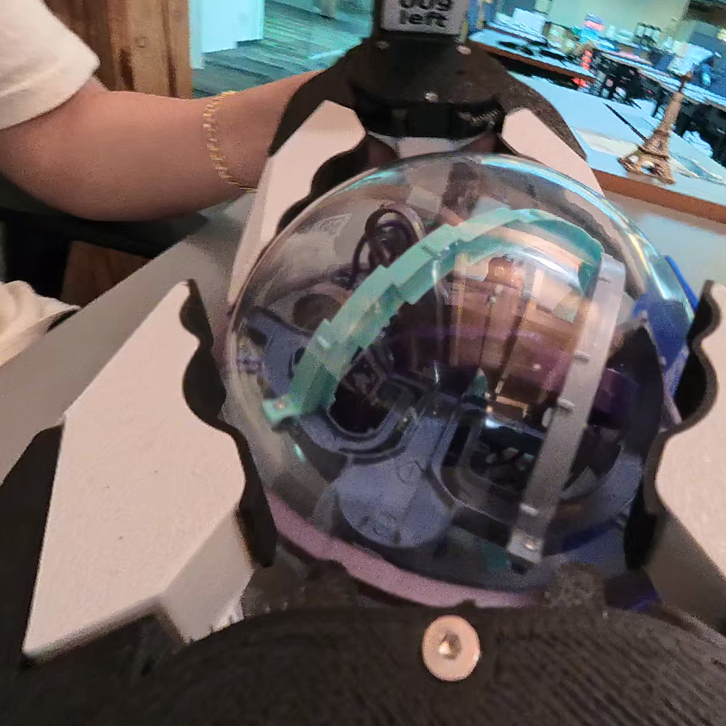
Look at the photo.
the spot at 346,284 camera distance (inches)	5.4
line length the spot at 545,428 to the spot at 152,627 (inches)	3.4
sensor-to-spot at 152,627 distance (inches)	2.6
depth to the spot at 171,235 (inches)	16.8
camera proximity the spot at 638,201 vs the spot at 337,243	spot at 337,243
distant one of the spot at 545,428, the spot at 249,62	spot at 249,62
